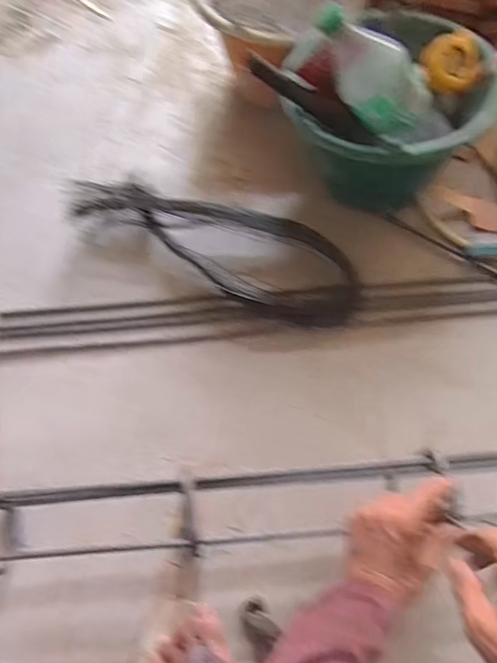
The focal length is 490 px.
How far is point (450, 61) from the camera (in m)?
0.654
